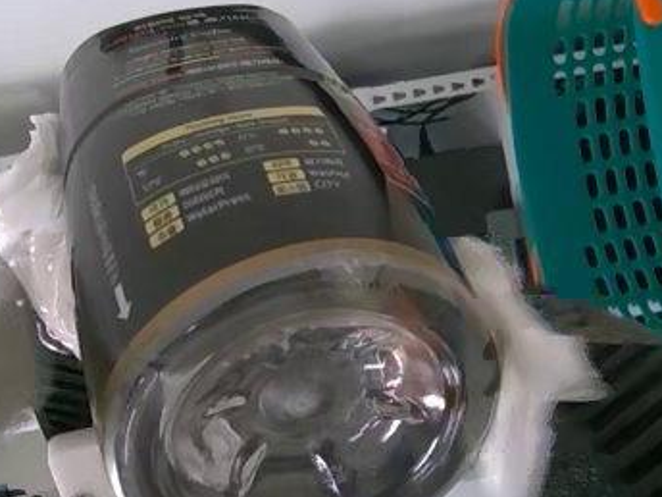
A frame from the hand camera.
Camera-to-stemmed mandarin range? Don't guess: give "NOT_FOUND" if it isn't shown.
NOT_FOUND
What's the camera's distance to the point at (x=360, y=268)?
about 3.7 inches
Find the teal basket and give the pixel. Don't guess: give "NOT_FOUND" if it isn't shown.
(x=597, y=128)
Which sits in front relative to the camera, the point at (x=52, y=29) or the point at (x=347, y=436)?
the point at (x=347, y=436)
